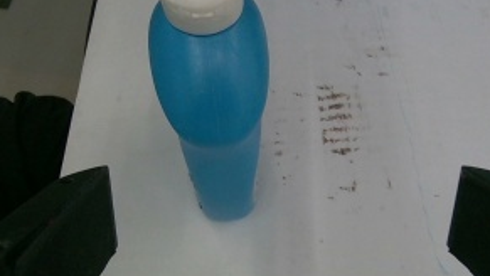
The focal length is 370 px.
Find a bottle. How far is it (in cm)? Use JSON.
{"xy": [207, 36], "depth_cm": 14.5}
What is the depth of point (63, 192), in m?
0.080
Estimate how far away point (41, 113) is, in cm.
45.3
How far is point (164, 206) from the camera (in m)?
0.295
